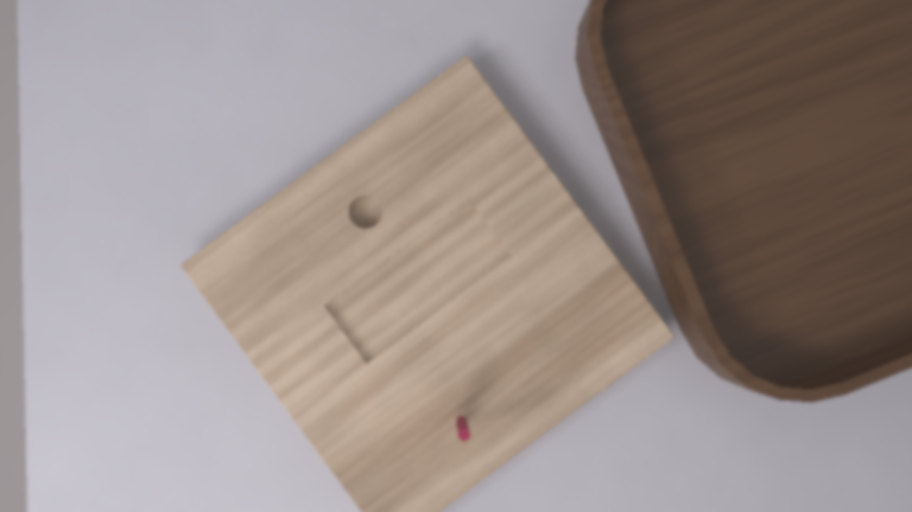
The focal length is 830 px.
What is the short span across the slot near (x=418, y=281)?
~0.028 m

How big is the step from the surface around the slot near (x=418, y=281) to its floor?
~0.003 m

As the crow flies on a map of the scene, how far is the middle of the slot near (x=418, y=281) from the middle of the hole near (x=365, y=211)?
~0.034 m

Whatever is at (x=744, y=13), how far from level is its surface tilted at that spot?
~0°

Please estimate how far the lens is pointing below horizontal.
~87°

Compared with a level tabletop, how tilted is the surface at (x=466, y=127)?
~0°

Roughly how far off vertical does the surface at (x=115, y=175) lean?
~90°

